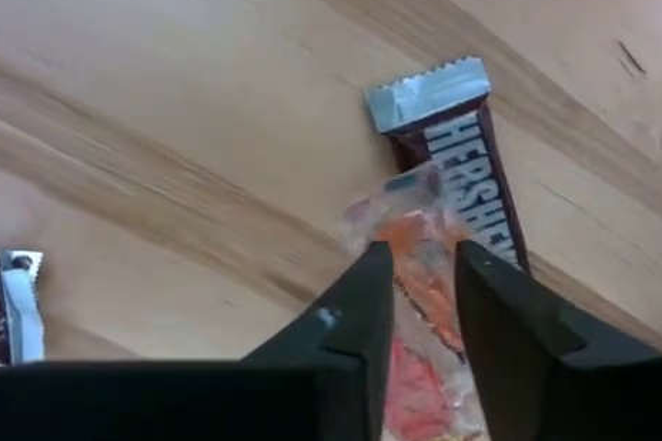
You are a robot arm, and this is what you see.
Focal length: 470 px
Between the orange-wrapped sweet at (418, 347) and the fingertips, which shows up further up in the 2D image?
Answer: In the 2D image, the fingertips appear further up.
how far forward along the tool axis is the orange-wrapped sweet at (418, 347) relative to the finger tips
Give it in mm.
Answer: Approx. 19 mm.
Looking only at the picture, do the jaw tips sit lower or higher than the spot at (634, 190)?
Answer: The jaw tips are lower in the picture.
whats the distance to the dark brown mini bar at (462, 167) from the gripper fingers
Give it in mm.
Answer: 30 mm in a straight line.
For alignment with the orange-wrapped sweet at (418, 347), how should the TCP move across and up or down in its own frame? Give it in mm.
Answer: I'd say 2 mm to the left and 40 mm down.
